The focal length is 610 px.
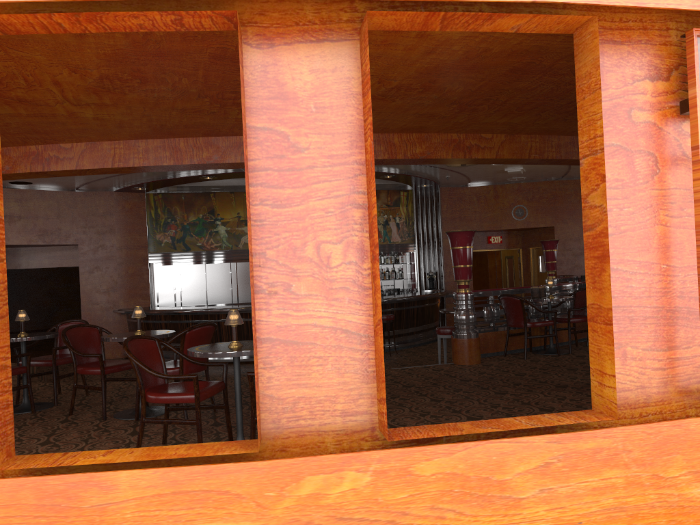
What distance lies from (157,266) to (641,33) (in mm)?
12496

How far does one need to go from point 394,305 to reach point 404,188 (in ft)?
12.8

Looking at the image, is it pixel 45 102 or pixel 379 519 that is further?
pixel 45 102

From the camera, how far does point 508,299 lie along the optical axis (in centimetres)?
761

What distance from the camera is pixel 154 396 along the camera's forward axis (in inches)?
156

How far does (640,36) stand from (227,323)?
114 inches

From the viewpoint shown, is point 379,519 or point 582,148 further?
point 582,148

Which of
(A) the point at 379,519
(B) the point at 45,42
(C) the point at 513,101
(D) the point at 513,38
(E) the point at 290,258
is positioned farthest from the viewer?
(C) the point at 513,101

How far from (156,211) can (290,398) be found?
12109mm

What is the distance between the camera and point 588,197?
2.27 m

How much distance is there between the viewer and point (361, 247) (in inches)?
85.6

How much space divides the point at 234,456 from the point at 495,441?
0.90 metres

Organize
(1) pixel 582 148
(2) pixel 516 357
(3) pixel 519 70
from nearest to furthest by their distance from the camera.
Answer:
(1) pixel 582 148
(3) pixel 519 70
(2) pixel 516 357

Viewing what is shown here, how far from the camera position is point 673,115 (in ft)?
7.90

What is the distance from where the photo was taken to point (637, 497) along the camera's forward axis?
2108 mm

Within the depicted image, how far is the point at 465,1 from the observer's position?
2.24 m

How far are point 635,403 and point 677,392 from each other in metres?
0.19

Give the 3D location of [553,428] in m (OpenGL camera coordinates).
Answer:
(0.77, -0.60, -2.28)

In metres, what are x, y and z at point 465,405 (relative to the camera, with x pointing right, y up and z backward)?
(0.99, -1.15, -5.19)

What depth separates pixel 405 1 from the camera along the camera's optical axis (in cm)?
221

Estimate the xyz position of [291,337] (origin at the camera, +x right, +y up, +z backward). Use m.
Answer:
(-0.21, -0.23, -2.14)

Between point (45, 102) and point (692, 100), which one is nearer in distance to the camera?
point (692, 100)

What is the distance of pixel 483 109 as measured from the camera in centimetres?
415
